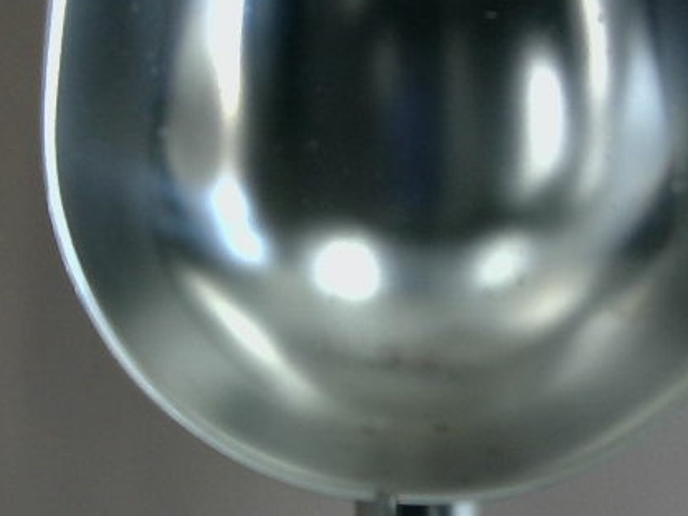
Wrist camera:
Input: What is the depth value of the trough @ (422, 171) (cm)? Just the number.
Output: 11.0
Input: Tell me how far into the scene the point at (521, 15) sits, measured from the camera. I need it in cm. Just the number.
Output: 11.1
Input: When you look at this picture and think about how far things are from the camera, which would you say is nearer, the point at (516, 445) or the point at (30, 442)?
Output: point at (516, 445)
